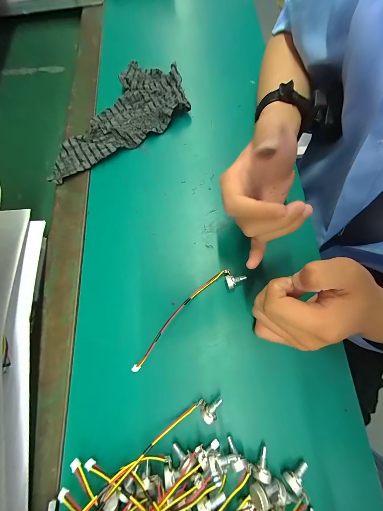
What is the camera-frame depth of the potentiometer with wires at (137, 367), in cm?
23.5
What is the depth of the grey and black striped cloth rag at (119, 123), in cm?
32.9
